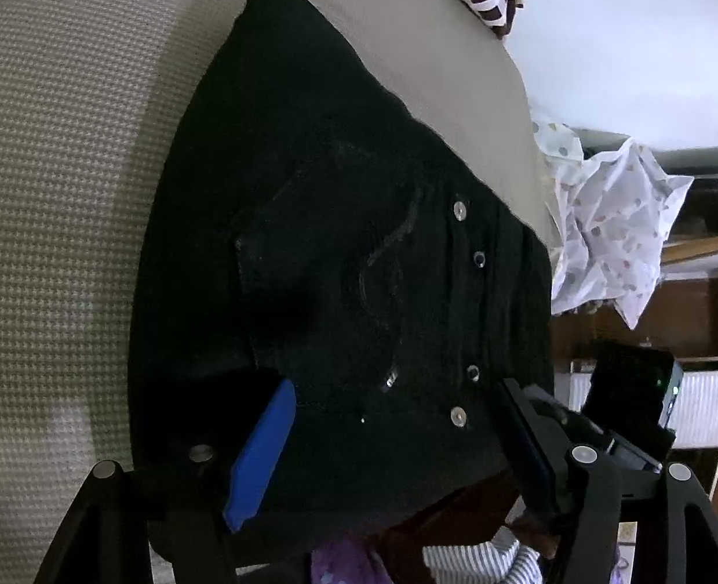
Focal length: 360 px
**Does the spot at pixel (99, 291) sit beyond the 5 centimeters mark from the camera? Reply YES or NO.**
YES

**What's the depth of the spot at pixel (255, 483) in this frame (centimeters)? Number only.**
7.3

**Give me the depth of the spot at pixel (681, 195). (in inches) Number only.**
34.4

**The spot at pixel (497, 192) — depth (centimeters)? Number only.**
38.8

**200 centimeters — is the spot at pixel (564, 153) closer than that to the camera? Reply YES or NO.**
YES

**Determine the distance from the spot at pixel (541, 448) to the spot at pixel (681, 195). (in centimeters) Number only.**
144.0

